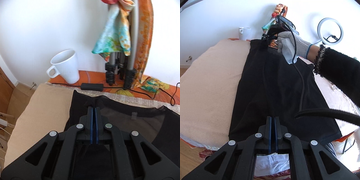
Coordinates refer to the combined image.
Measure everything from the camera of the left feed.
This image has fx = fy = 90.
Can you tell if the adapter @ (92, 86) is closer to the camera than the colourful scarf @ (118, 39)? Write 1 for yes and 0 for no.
0
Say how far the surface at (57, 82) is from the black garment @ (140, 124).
30.4 centimeters
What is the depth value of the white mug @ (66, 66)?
22.4 centimeters
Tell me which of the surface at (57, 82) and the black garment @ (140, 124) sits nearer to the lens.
the black garment @ (140, 124)
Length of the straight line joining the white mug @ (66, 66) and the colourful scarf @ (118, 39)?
15.3 centimeters
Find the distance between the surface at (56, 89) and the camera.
27.4 centimeters
